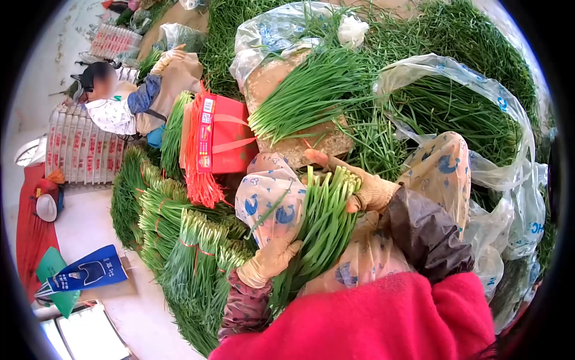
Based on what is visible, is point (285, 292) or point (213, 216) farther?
point (213, 216)

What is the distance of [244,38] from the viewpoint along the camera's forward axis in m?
0.615

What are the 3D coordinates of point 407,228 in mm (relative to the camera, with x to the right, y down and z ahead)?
(206, 77, 246)

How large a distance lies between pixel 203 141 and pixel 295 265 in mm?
473

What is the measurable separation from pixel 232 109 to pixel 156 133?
2.306 feet

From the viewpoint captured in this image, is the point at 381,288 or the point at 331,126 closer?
the point at 381,288

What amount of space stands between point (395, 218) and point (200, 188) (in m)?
0.589

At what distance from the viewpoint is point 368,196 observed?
0.819 feet

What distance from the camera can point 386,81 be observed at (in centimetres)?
48.0

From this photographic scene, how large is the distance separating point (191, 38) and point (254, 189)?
1370 mm

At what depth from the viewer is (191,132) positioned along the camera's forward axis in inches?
23.57

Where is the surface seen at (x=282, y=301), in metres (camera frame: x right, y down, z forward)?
(0.000, 0.262, 0.344)

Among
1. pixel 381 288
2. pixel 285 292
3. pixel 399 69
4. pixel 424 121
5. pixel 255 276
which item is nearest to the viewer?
pixel 381 288

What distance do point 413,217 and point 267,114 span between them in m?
0.488

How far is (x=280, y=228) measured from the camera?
1.457 feet

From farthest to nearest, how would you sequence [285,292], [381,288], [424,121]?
[424,121], [285,292], [381,288]

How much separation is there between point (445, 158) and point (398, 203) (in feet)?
0.620

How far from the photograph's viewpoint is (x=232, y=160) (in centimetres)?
67.5

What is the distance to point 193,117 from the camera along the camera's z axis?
59.5 cm

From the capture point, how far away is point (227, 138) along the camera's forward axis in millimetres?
636

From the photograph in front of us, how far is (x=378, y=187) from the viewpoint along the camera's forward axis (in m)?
0.260

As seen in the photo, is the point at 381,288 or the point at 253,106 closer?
the point at 381,288

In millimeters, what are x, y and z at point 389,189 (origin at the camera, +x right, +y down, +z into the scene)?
(176, 12, 266)
